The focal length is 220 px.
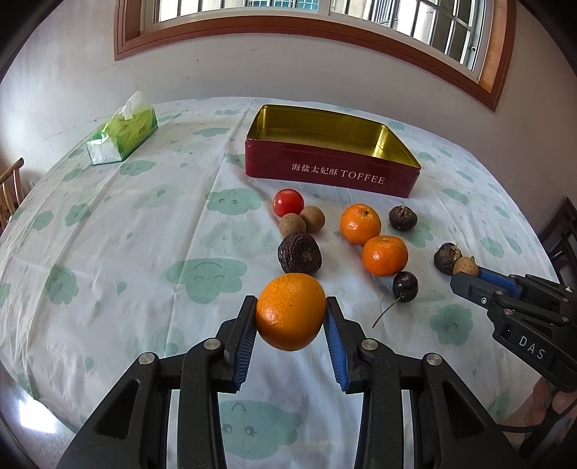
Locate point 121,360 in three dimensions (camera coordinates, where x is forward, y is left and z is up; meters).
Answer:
(0.116, 0.129, -0.089)

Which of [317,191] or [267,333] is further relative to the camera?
[317,191]

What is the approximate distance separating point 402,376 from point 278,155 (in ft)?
0.806

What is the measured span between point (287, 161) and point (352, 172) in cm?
8.2

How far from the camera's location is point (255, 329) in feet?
0.339

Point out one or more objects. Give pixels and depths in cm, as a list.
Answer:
- mandarin (290,310): 9.9 cm
- small dark fruit (403,218): 22.9 cm
- red tomato (287,201): 21.1 cm
- dark wrinkled fruit (299,253): 17.1 cm
- dark cherry (405,287): 16.7 cm
- brown longan (465,266): 13.9 cm

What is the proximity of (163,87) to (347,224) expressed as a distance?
0.836 m

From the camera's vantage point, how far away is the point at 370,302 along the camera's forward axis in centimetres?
17.6

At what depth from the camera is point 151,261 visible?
176 mm

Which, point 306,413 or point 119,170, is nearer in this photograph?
point 306,413

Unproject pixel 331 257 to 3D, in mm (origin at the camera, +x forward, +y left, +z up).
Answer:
(202, -39, -13)

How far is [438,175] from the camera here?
363 millimetres

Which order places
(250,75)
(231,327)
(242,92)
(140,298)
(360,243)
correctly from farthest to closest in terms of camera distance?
(242,92) → (250,75) → (360,243) → (140,298) → (231,327)

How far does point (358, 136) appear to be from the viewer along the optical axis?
1.248ft

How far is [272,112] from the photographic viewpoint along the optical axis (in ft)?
1.135

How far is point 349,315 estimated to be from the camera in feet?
0.546

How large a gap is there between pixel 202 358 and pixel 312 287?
0.062 meters

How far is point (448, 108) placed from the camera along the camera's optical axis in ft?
1.882
